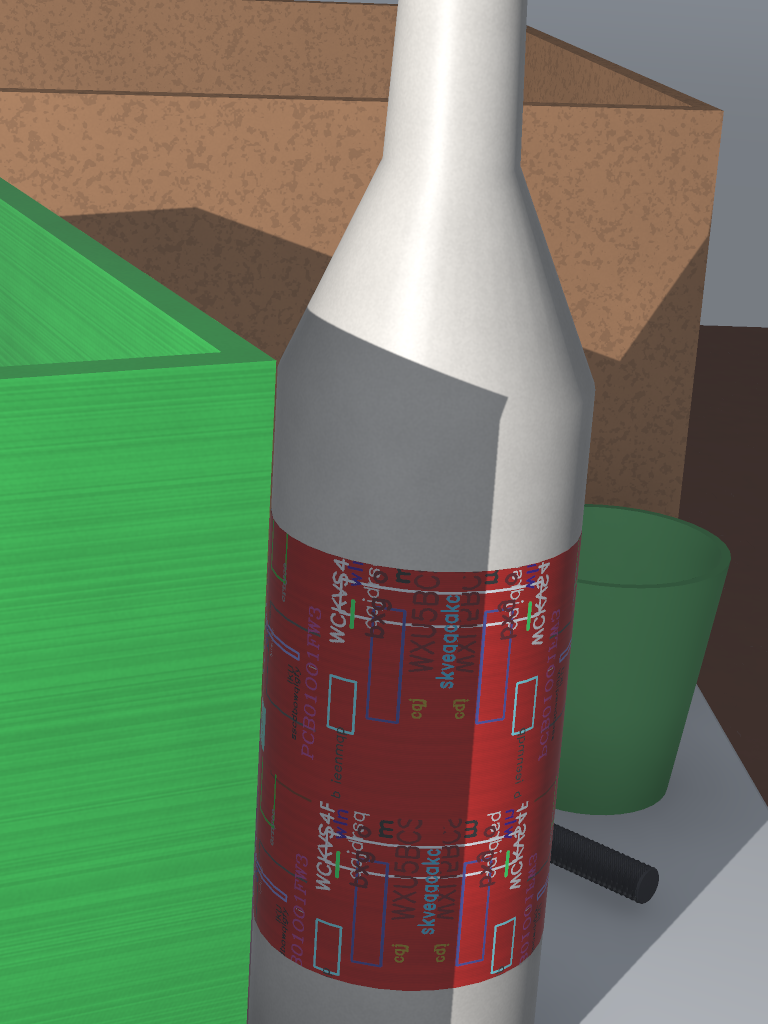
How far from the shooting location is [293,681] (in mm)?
509

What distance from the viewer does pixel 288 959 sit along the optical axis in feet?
1.742

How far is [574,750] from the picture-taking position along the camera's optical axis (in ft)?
2.274

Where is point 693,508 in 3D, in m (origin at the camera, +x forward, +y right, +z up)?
(3.955, 0.577, 0.007)

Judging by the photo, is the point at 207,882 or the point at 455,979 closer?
the point at 207,882

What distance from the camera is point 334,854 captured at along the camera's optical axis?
1.682ft

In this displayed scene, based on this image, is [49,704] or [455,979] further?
[455,979]

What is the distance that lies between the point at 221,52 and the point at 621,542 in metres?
0.353

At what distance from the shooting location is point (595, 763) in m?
0.694

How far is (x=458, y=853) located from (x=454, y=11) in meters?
0.197

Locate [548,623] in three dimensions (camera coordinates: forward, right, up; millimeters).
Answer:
(503, 39, -26)

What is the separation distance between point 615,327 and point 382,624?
0.276m

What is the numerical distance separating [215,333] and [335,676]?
0.125 meters

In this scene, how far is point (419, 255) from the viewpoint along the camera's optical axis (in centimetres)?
47.5

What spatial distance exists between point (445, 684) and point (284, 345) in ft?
0.800

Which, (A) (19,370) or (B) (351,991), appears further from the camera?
(B) (351,991)

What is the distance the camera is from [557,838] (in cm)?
65.7

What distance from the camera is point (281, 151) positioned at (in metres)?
0.690

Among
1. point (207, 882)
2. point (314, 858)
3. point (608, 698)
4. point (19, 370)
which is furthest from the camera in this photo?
point (608, 698)

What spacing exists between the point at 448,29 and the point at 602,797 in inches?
12.31

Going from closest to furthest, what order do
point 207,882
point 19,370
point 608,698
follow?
point 19,370 < point 207,882 < point 608,698

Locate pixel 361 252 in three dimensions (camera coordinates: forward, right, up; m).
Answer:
(0.484, -0.005, 0.059)

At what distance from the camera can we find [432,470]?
1.562 feet
